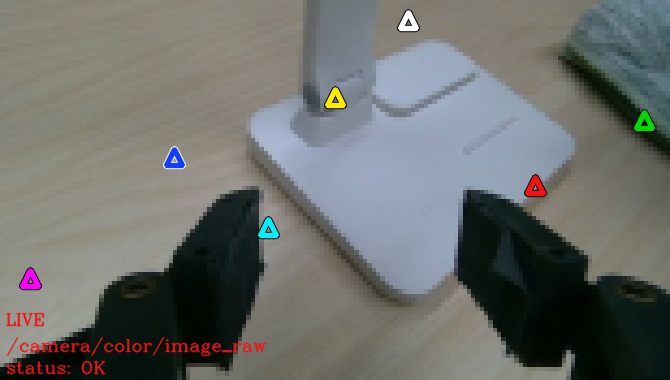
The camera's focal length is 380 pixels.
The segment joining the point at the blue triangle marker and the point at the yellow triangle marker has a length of three inches.
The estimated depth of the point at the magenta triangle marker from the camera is six inches.
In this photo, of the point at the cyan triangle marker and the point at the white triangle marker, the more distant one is the point at the white triangle marker.
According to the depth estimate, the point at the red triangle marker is eight inches from the camera.
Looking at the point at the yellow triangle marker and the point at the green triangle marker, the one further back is the point at the green triangle marker.
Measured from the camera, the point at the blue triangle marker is eight inches away.
